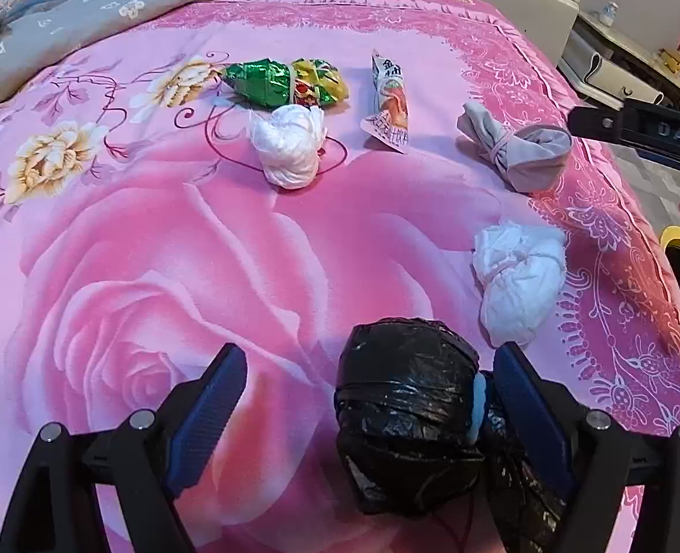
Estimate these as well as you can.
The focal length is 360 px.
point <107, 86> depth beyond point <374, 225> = 3.0 inches
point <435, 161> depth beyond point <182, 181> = 1.3 inches
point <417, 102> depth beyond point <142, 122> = 1.6 inches
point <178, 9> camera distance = 16.6 inches
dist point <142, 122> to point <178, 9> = 14.1 inches
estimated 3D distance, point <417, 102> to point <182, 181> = 8.5 inches
